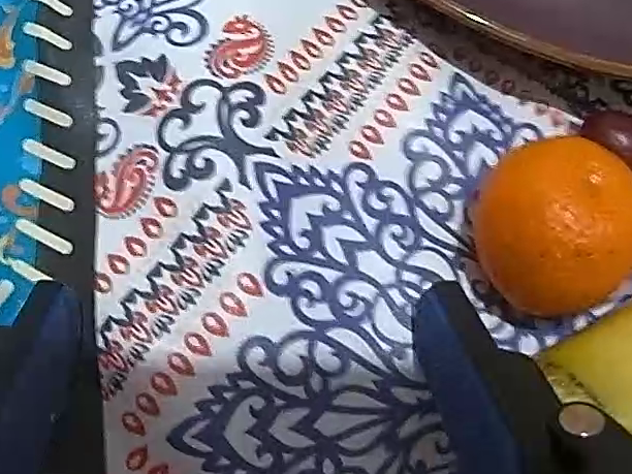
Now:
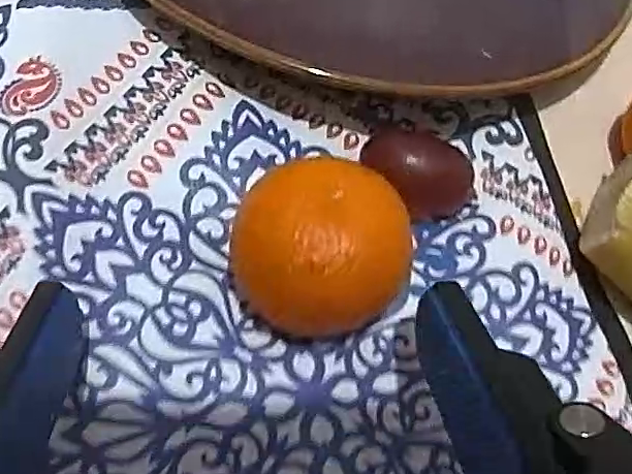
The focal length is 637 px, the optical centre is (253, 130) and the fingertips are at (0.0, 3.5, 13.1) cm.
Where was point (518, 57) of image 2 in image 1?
out of view
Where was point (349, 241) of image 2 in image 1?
[604, 221]
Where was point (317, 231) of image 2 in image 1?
[577, 210]
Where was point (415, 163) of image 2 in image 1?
[625, 146]
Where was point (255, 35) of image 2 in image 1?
[470, 6]
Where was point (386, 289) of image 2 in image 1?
[625, 272]
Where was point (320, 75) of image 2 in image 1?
[539, 51]
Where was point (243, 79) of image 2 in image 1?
[452, 50]
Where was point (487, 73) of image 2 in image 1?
out of view
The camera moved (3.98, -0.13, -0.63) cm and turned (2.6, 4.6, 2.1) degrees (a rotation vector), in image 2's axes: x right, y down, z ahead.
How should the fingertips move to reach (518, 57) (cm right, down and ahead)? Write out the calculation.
Same point in image 1: out of view, so can't triangulate
Depth: about 16.3 cm
Right of the camera: about 7.3 cm
Down from the camera: about -2.0 cm
Offset = (right, down, depth) - fingertips = (7.3, -2.0, 16.3) - (0.0, 3.5, 13.1) = (7.3, -5.5, 3.2) cm
Would the fingertips close on that exact spot? no
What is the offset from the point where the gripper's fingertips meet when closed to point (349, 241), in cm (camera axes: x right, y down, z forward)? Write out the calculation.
Same point in image 1: (604, 221)
Lens distortion: too large to triangulate
Depth: about 11.6 cm
Right of the camera = (x - centre x) * depth / focal length = (349 - 253) * 11.6 / 637 = 1.7 cm
Down from the camera = (y - centre y) * depth / focal length = (241 - 130) * 11.6 / 637 = 2.0 cm
Offset = (right, down, depth) - fingertips = (1.7, 2.0, 11.6) - (0.0, 3.5, 13.1) = (1.7, -1.5, -1.5) cm
Would the fingertips close on that exact spot? maybe
